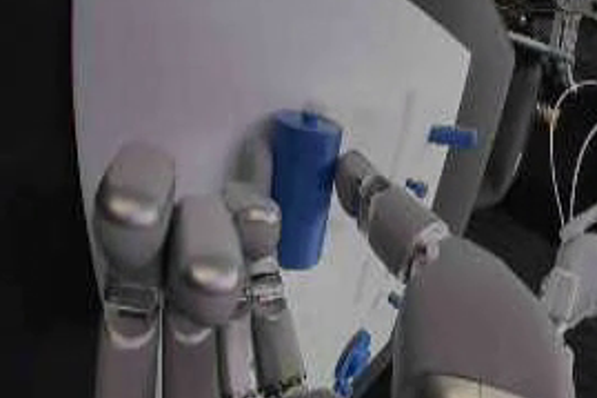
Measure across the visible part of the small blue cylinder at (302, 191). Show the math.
Physical size ≈ 3.0 cm
Edges: (271, 191), (331, 191)
Size in pixels = 331 − 271 = 60 px
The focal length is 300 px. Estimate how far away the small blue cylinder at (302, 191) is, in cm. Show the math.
Distance = focal length × physical size / size in pixels = 300 × 3.0 / 60 = 15.0 cm
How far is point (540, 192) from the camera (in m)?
2.62
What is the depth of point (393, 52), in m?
0.19
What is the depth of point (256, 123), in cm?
13.6
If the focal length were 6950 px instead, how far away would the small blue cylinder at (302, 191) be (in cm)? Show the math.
Distance = focal length × physical size / size in pixels = 6950 × 3.0 / 60 = 347.5 cm
